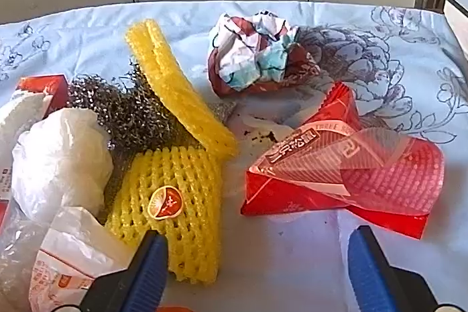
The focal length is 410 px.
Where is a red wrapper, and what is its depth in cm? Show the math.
Position in the image: (381, 174)
Edge pixels: (274, 146), (444, 169)
Apparent span = sqrt((444 - 274)**2 + (169 - 146)**2) = 172 px
Physical span ~ 8.8 cm
Distance = focal length * physical span / apparent span = 410 * 8.8 / 172 = 21.0 cm
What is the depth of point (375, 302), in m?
0.094
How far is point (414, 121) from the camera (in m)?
0.255
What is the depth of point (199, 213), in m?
0.192
